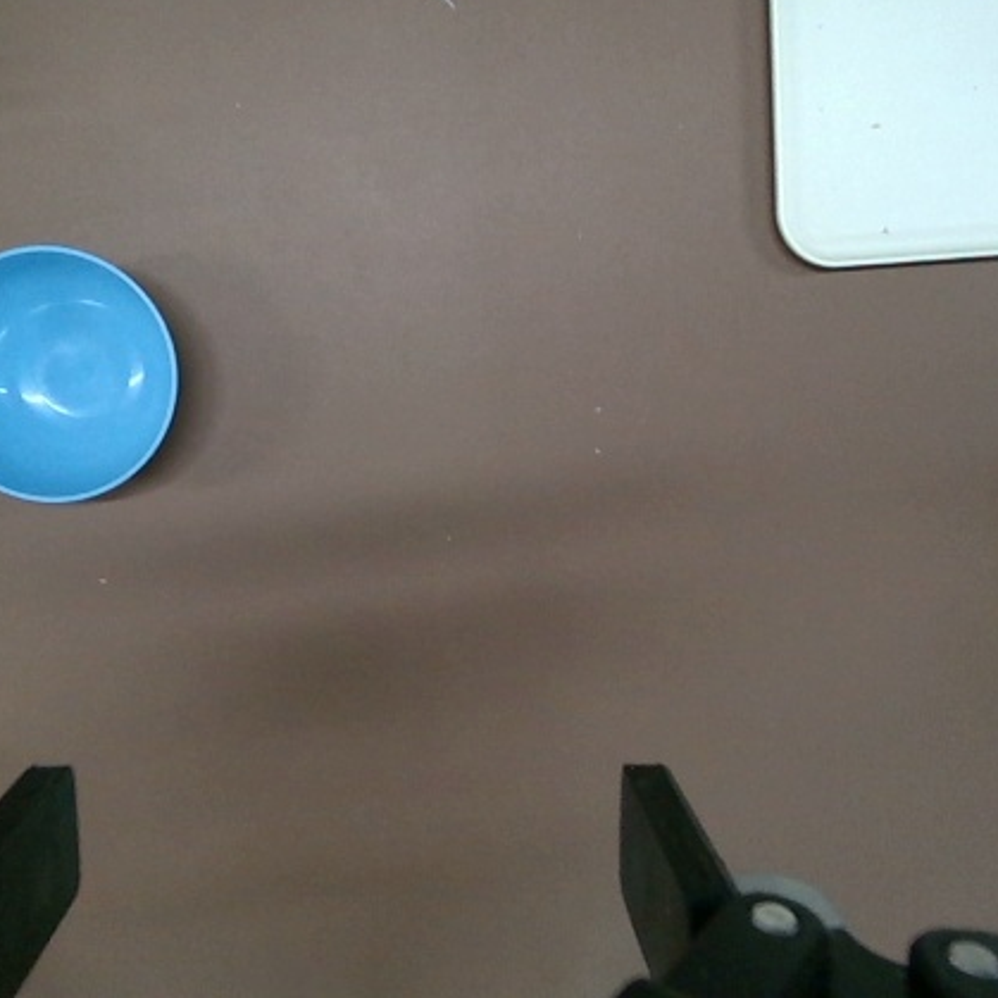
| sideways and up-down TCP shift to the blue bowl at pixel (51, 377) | Left 19.3 cm, up 6.4 cm. |
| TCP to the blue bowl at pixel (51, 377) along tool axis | 36.2 cm. |
